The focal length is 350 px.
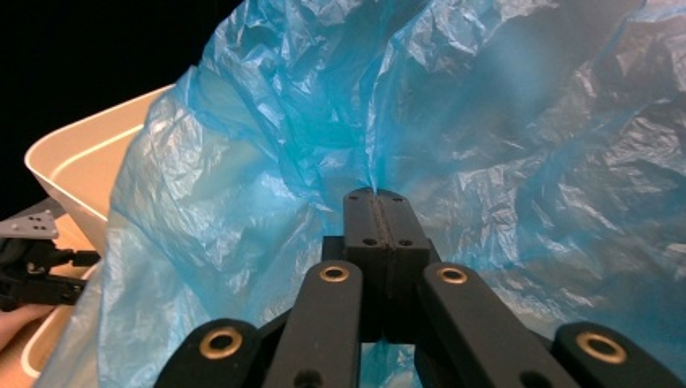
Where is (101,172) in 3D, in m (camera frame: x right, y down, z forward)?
(-0.190, -0.017, 0.275)

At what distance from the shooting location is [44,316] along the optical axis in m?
0.45

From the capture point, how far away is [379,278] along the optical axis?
0.263ft

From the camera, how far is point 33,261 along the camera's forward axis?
40.7cm

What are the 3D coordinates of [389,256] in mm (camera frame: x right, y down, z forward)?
(10, 14, 79)

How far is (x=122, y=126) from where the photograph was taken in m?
0.28

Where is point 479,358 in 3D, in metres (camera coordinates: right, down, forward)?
(0.020, 0.023, 0.050)

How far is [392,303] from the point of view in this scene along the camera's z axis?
80 millimetres

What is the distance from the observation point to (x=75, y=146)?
0.841ft

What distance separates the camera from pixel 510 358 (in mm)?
50

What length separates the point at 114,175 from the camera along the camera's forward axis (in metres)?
0.28

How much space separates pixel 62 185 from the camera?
0.25m
